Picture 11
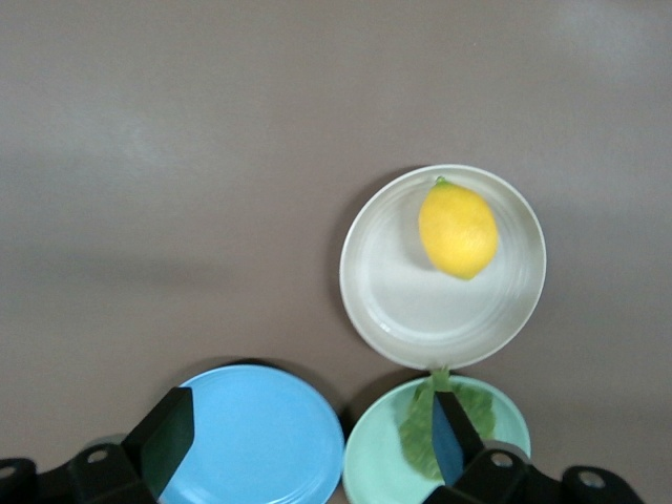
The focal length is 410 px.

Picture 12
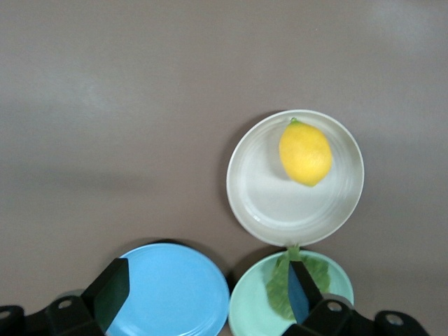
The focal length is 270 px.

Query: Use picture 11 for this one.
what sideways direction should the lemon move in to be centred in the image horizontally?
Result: left
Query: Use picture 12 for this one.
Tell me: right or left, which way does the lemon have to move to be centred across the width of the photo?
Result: left
